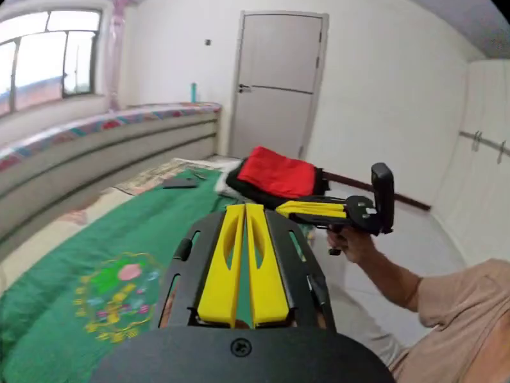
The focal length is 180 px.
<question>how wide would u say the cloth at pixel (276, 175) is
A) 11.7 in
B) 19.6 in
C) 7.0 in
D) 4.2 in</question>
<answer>A</answer>
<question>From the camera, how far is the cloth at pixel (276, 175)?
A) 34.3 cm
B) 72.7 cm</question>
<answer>B</answer>
